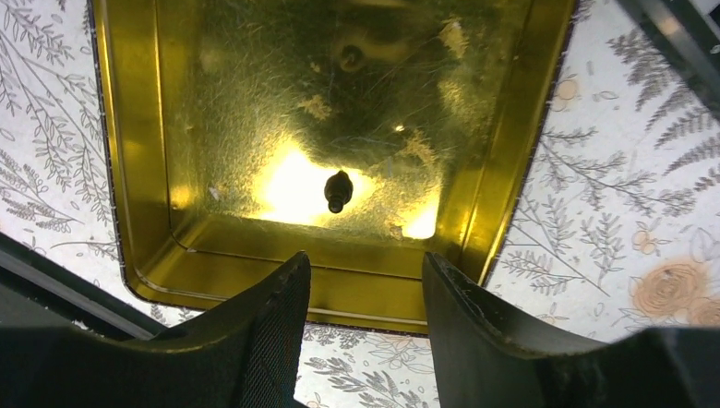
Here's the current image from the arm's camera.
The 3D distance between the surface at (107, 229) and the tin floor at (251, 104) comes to five inches.
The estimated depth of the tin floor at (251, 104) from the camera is eight inches.
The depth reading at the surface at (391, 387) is eleven inches.
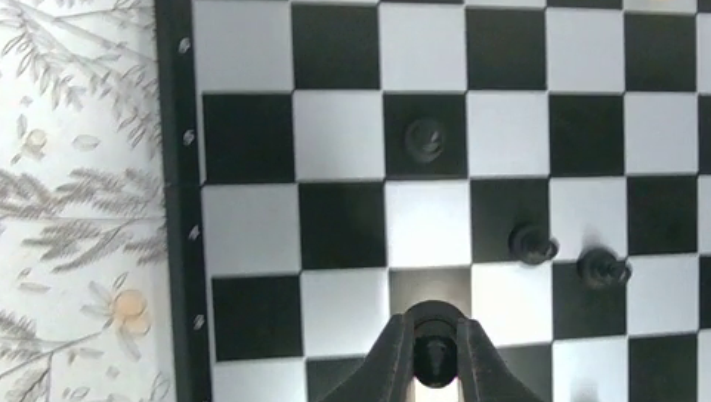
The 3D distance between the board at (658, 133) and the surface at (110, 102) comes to eight inches.
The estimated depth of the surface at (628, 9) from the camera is nine inches.
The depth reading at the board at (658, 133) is nine inches.
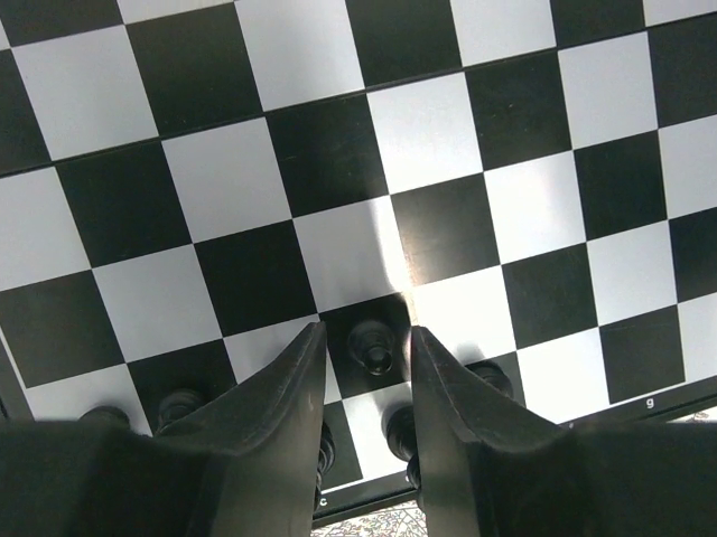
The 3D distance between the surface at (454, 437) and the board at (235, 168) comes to four inches.
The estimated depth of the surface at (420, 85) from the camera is six inches.
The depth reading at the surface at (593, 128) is six inches.
